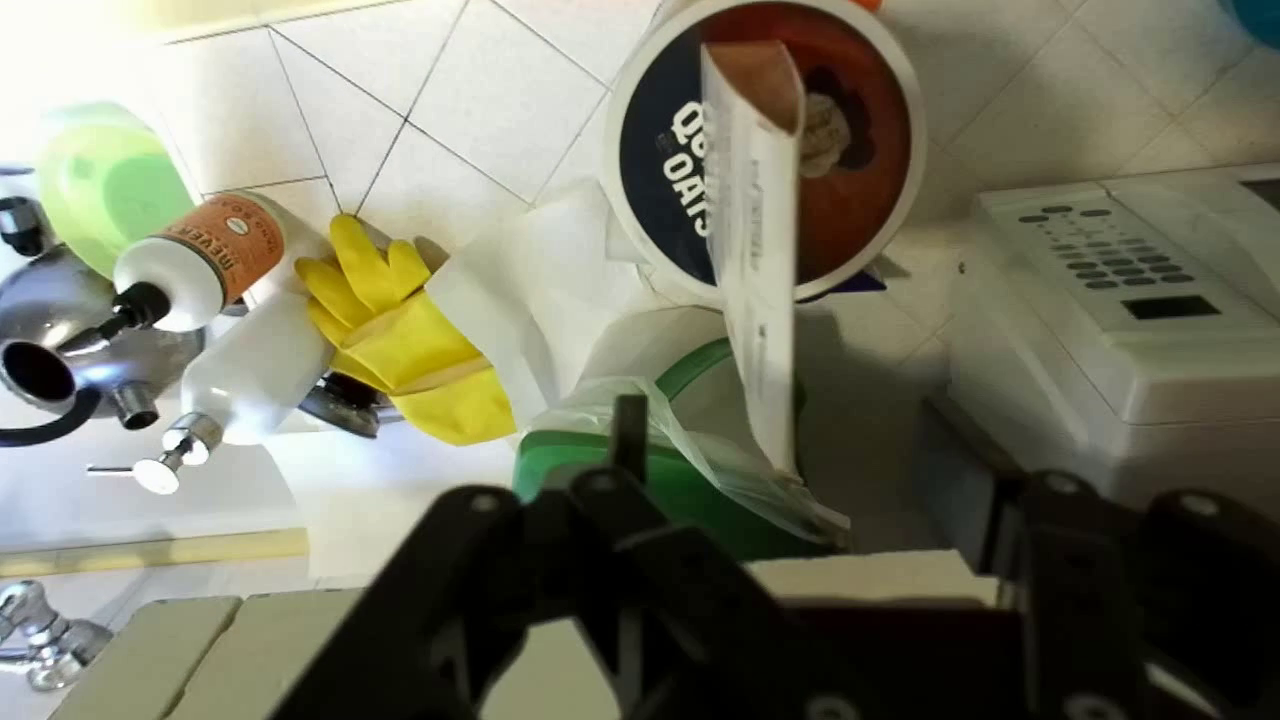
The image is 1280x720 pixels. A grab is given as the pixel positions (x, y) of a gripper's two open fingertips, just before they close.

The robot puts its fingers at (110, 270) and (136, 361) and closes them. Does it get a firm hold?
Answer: Yes

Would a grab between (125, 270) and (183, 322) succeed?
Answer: No

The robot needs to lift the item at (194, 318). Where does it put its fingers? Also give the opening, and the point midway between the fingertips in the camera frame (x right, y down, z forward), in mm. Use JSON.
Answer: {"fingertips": [[104, 286], [160, 338]], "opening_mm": 43, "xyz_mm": [-324, -32, 465]}

